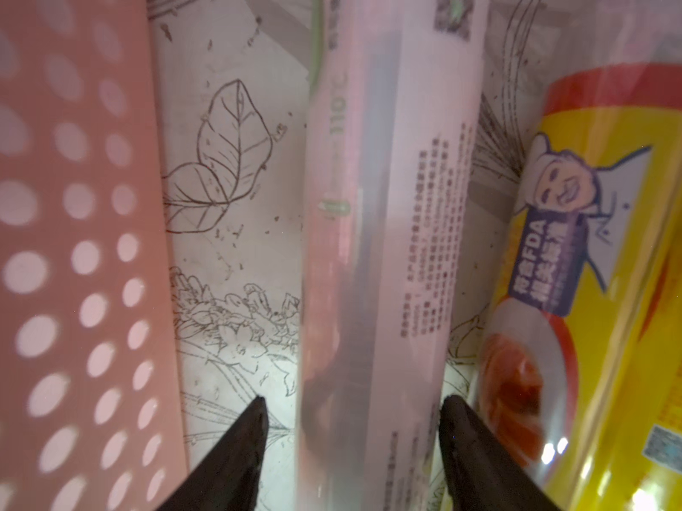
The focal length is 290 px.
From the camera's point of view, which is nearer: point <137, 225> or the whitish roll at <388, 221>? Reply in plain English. The whitish roll at <388, 221> is closer to the camera.
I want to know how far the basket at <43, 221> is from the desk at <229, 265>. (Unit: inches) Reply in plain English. It's about 2.2 in.
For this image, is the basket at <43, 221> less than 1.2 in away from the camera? Nope
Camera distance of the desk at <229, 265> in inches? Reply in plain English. Looks like 4.8 in.
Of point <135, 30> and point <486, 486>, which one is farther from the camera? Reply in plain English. Point <135, 30>, by depth.
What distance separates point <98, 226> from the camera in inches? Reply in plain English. It's roughly 3.5 in from the lens.
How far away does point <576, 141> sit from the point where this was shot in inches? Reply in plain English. About 2.9 in from the camera.
